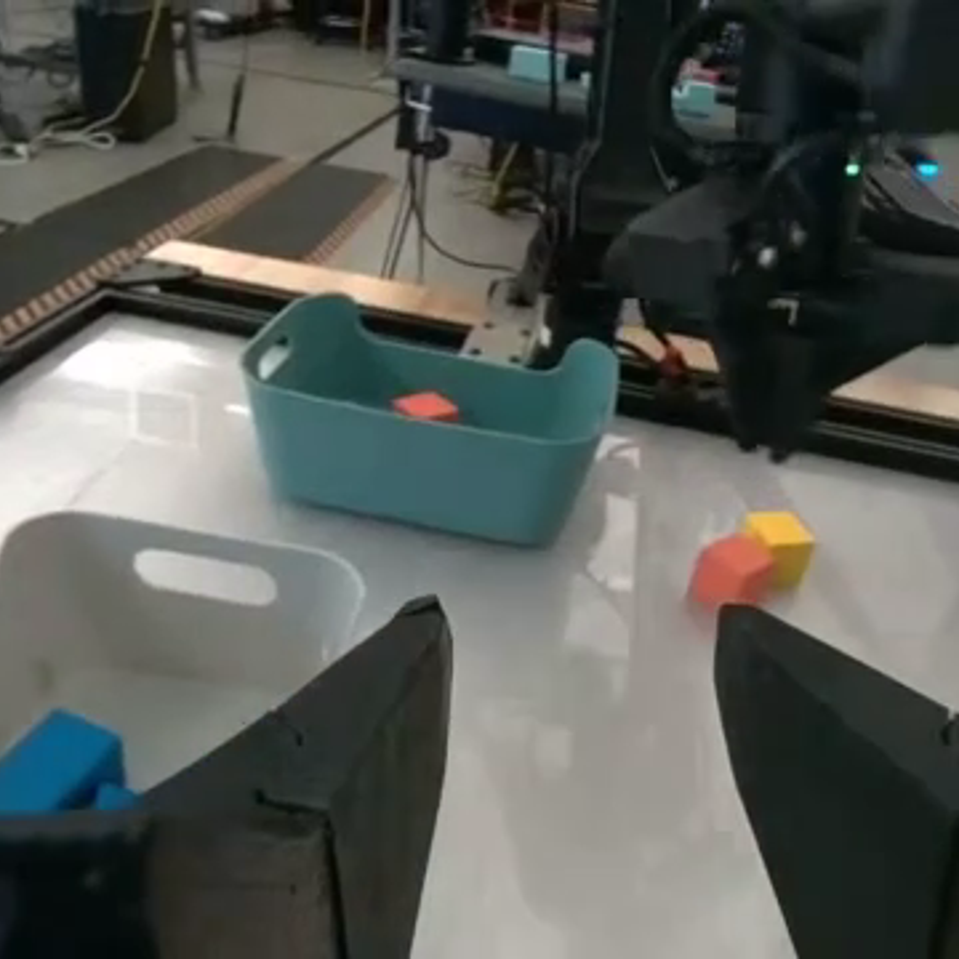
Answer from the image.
If the blue block at (x=49, y=776) and the red block at (x=733, y=563) were towed in a line straight toward the camera, would the blue block at (x=49, y=776) be in front? yes
Would the claim 'the yellow block at (x=776, y=531) sits to the left of the blue block at (x=49, y=776) from the camera's view' be accurate? no
Scanning the photo from top to bottom, do you reach the yellow block at (x=776, y=531) before the blue block at (x=49, y=776)? yes
Would the blue block at (x=49, y=776) mostly fit inside a crop of the image's right half? no
